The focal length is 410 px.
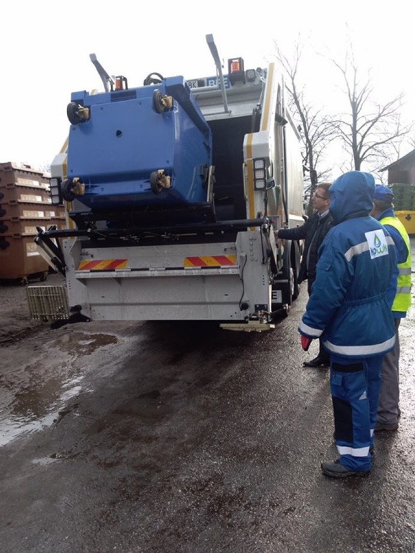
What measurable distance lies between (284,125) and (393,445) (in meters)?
3.91

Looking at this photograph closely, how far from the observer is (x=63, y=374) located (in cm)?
445

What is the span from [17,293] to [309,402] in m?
7.19

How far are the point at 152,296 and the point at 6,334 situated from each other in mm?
3001

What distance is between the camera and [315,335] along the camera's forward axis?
2.43 metres

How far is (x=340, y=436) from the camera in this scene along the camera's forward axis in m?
2.47

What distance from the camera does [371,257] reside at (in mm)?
2359

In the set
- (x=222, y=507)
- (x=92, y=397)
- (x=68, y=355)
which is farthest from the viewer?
(x=68, y=355)

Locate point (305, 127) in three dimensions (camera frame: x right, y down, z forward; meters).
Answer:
(5.91, -8.97, 24.48)

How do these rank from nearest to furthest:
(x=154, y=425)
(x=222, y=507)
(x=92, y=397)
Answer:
(x=222, y=507) < (x=154, y=425) < (x=92, y=397)

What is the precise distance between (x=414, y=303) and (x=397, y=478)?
4516 millimetres

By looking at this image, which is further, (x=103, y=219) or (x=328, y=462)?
(x=103, y=219)

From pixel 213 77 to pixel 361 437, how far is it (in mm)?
4712

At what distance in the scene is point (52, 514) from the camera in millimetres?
2263

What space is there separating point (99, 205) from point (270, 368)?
7.78 ft

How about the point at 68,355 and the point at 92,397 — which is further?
the point at 68,355

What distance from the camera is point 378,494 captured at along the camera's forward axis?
7.50ft

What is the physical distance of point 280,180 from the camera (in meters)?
4.94

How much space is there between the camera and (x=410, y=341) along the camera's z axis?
468 centimetres

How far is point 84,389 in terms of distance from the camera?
13.1ft

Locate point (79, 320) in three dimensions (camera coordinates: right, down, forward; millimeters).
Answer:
(-1374, 475, 4340)

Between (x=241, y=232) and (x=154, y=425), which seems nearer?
(x=154, y=425)

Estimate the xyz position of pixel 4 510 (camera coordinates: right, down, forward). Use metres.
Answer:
(-1.17, 1.34, 2.31)
